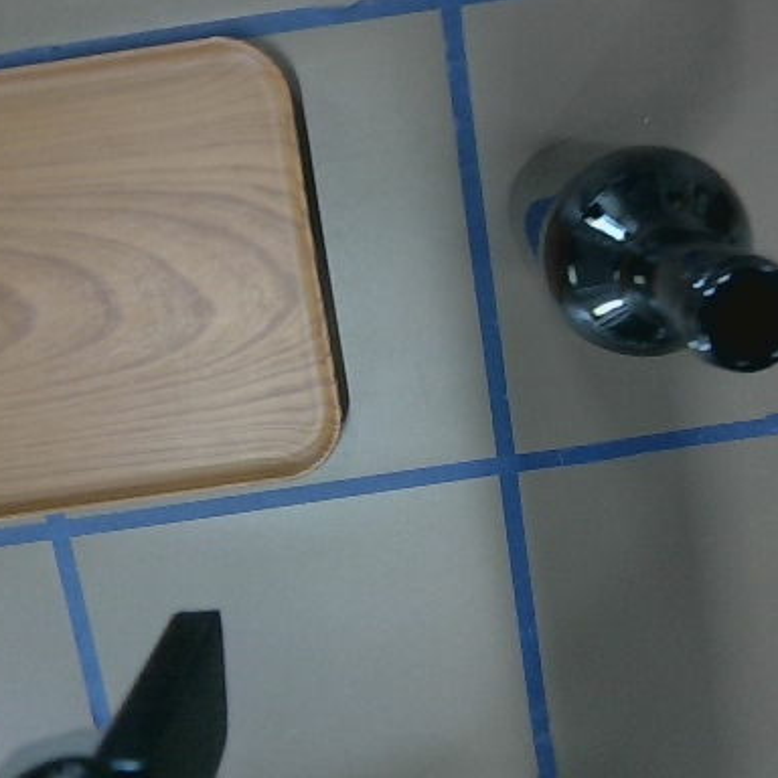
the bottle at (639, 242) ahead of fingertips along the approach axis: 16 cm
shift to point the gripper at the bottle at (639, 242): right 6 cm and up 6 cm
